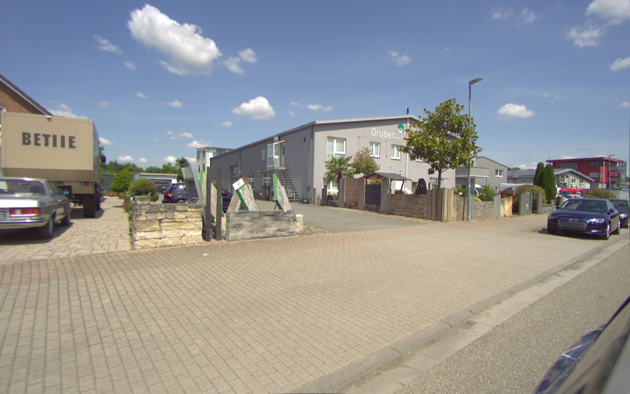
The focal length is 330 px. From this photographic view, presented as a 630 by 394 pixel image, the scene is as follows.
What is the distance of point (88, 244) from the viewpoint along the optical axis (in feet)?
22.9

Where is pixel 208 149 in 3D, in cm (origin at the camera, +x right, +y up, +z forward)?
(-1884, 763, 5977)

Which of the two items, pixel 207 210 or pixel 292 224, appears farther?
pixel 292 224

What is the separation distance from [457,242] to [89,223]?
37.6 feet

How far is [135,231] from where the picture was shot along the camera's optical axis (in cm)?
656

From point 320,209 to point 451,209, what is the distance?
23.6ft

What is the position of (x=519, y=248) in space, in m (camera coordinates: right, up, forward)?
(5.56, -1.42, 8.68)

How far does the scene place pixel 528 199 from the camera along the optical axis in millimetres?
21589

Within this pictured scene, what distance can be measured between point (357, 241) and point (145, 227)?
199 inches

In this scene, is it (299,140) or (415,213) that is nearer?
(415,213)

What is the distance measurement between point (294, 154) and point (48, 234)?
21303 millimetres

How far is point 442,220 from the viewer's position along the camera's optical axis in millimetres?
14766

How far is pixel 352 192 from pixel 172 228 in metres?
14.9

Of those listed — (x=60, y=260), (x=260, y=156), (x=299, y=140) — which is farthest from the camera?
(x=260, y=156)

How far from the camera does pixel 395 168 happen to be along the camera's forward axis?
28.9 m

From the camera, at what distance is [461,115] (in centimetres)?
1541

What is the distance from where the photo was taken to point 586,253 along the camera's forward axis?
8285 millimetres

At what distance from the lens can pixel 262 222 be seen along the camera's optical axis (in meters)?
8.41

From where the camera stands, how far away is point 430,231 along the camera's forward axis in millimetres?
11122

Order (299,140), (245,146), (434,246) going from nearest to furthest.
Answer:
(434,246), (299,140), (245,146)

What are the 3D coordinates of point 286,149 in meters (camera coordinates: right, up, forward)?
(-2.18, 3.76, 29.32)

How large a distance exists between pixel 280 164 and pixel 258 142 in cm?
594
